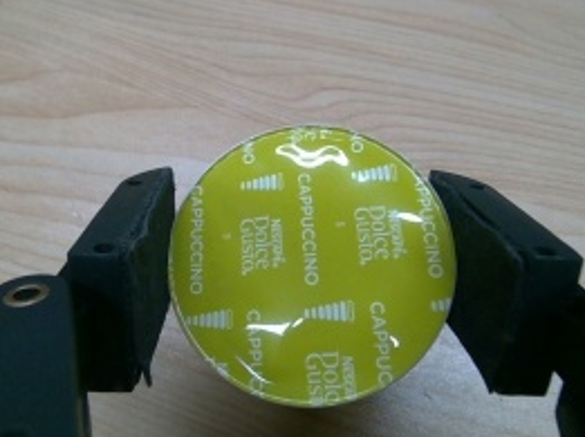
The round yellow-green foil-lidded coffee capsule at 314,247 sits 3.0in from the camera.
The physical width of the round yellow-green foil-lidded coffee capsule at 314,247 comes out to 1.8in.
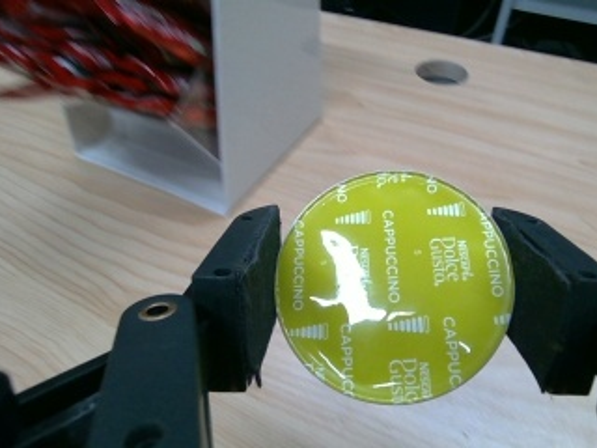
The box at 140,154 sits 11.5in from the camera.
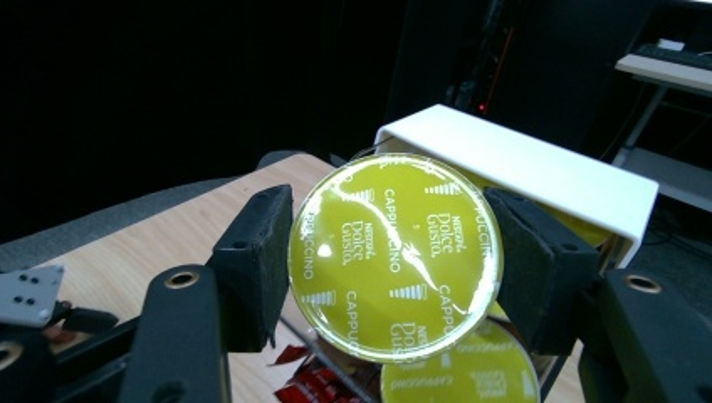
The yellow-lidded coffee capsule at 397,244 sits 3.0in from the camera.
